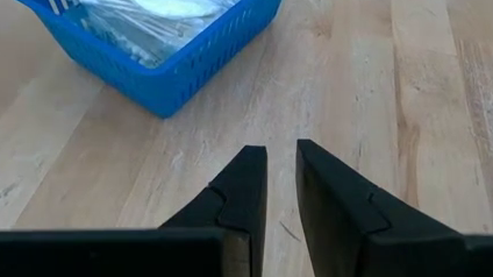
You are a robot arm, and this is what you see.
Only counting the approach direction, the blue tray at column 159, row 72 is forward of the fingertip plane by 71 mm.
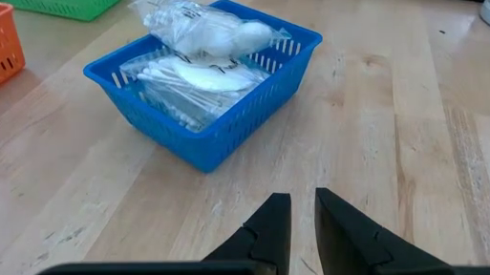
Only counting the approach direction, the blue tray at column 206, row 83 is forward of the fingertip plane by 116 mm.
